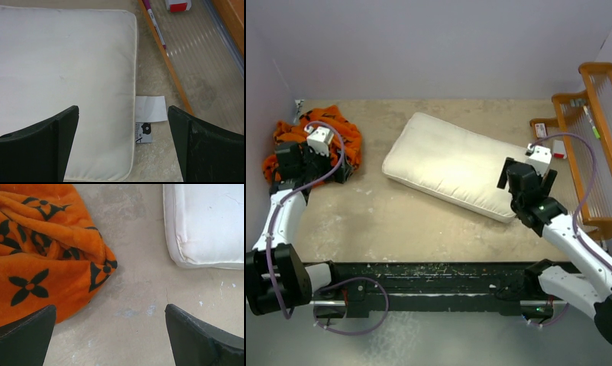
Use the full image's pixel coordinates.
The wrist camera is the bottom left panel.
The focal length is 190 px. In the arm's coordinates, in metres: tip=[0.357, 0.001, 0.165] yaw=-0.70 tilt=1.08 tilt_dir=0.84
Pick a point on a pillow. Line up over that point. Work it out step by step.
Pillow: at (222, 210)
Where the gripper would land: (108, 316)
Error right in the picture: about 0.152 m
Error up in the picture: about 0.139 m
Picture right, in the arm's axes = (cos(yaw), sin(yaw)) = (cos(-0.70), sin(-0.70)) = (0.765, -0.644)
Picture up, in the arm's axes = (-sin(yaw), cos(yaw)) = (0.644, 0.765)
Move = error right * picture right + error up * picture up = 0.152 * (0.765, -0.644) + 0.139 * (0.644, 0.765) = (0.206, 0.008) m
Target = tip + move = (0.357, 0.001) + (0.206, 0.008) = (0.563, 0.009) m
Distance to move = sqrt(0.206^2 + 0.008^2) = 0.206 m
Lined up before moving (within 0.02 m)? 0.206 >= 0.02, so no
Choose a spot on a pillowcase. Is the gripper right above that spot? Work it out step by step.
Pillowcase: at (23, 253)
Where the gripper would land: (108, 316)
Error right in the picture: about -0.101 m
Error up in the picture: about 0.069 m
Picture right, in the arm's axes = (cos(yaw), sin(yaw)) = (cos(-0.70), sin(-0.70)) = (0.765, -0.644)
Picture up, in the arm's axes = (-sin(yaw), cos(yaw)) = (0.644, 0.765)
Move = error right * picture right + error up * picture up = -0.101 * (0.765, -0.644) + 0.069 * (0.644, 0.765) = (-0.033, 0.118) m
Target = tip + move = (0.357, 0.001) + (-0.033, 0.118) = (0.324, 0.119) m
Distance to move = sqrt((-0.033)^2 + 0.118^2) = 0.123 m
Lined up (within 0.02 m)? 0.123 >= 0.02, so no
